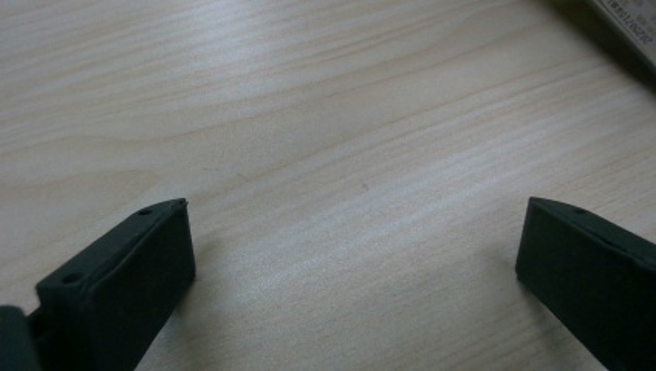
The 3D distance between pixel [550, 125] and pixel [37, 254] comes to eighteen centimetres.
The 3D distance between pixel [500, 99] and pixel [472, 20] comes to five centimetres.
The 3D distance between pixel [178, 192] and pixel [10, 249] comes to five centimetres.
The distance from the camera to pixel [37, 254] is ten centimetres.
